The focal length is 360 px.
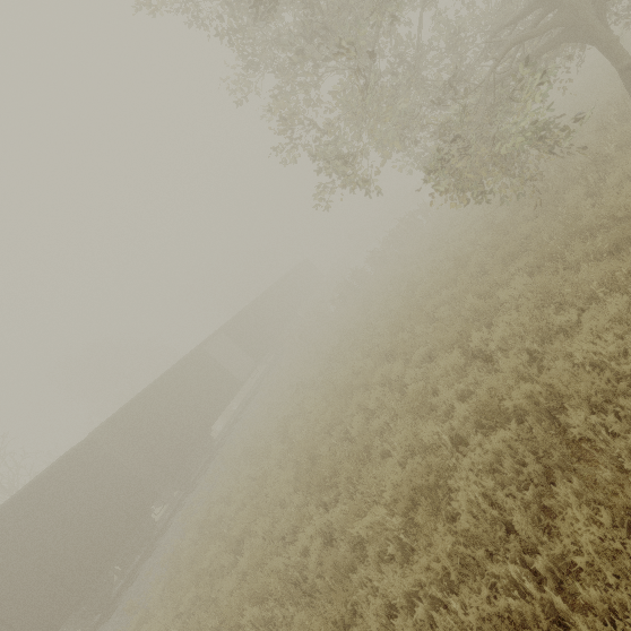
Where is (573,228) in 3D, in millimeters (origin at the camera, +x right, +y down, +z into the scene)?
(4891, -1632, 6710)

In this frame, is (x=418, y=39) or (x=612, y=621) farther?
(x=418, y=39)

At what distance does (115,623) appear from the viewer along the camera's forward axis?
1125 centimetres

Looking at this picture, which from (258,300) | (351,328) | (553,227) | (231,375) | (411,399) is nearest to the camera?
(411,399)

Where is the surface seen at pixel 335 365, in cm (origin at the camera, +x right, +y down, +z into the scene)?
(79, 199, 1426)

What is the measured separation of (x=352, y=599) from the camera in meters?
4.68

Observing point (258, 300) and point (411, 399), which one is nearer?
point (411, 399)

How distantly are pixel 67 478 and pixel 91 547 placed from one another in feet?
8.14

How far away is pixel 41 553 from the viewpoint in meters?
11.2

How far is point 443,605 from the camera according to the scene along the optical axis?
162 inches

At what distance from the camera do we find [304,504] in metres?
8.10

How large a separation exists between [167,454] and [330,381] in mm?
8633

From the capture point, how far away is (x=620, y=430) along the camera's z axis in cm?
374

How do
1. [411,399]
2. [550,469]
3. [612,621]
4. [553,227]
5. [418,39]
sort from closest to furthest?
[612,621] < [550,469] < [411,399] < [553,227] < [418,39]

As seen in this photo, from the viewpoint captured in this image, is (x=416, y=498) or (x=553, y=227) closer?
(x=416, y=498)

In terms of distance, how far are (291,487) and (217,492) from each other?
5.91m

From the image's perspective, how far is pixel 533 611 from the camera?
311 centimetres

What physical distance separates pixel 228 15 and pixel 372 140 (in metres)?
4.95

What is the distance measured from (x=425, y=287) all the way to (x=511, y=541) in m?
9.13

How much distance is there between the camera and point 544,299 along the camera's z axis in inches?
251

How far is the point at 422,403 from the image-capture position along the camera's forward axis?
23.0ft

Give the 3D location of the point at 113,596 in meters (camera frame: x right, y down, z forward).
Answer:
(-6.79, 9.48, 12.43)
